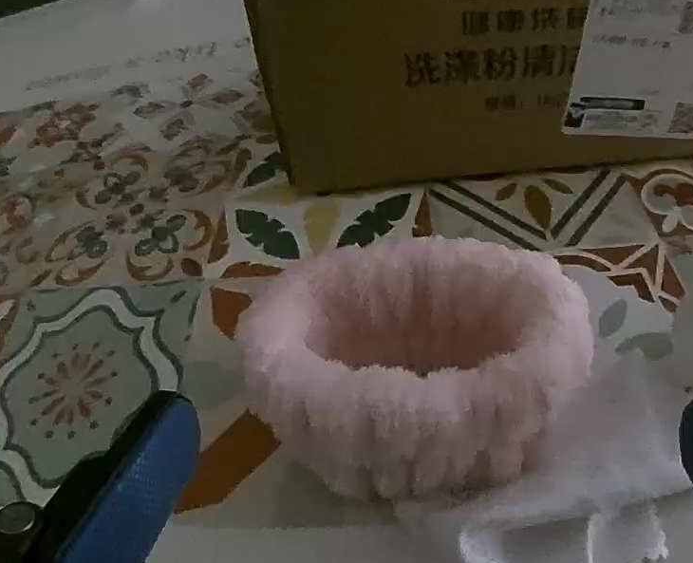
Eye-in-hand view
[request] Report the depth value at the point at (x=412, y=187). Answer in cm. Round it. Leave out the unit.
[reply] 25
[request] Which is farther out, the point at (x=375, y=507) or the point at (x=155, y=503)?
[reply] point at (x=375, y=507)
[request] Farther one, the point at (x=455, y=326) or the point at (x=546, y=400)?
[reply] point at (x=455, y=326)
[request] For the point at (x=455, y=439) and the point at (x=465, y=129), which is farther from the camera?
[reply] point at (x=465, y=129)
